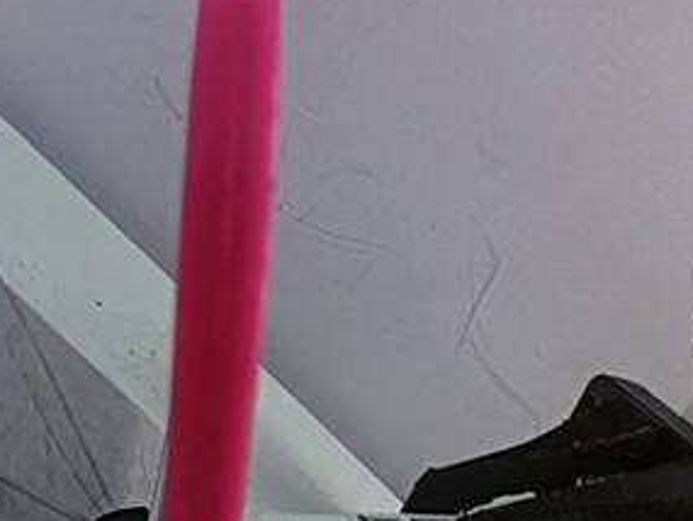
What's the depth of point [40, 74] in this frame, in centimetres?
73.4 centimetres

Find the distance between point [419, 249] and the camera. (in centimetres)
73.3 centimetres

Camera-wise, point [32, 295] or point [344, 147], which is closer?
point [32, 295]

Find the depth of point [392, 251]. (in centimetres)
73.5 centimetres

